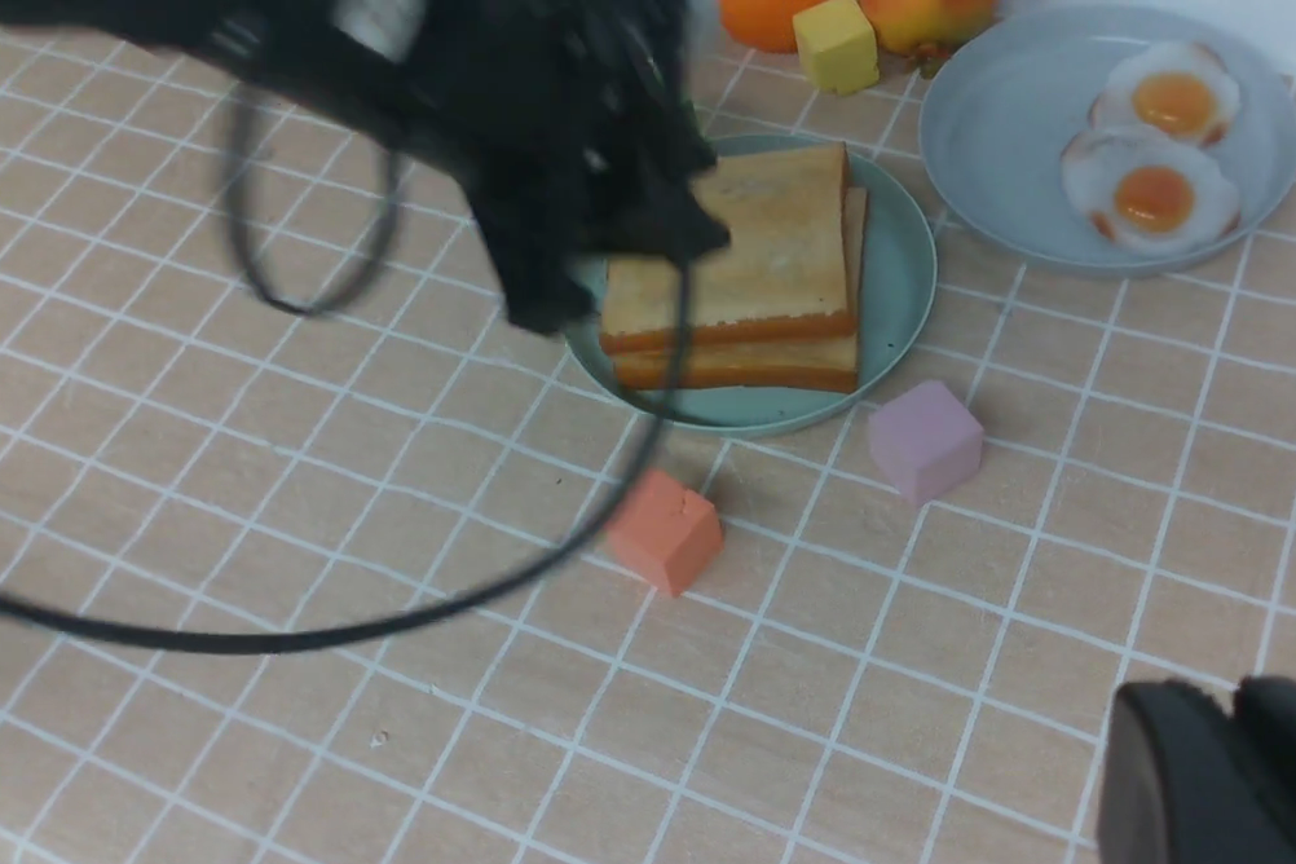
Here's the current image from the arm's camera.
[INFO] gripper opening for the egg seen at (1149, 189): 9 centimeters
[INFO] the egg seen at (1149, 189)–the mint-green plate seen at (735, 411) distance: 23 centimeters
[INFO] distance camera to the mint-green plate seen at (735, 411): 55 centimeters
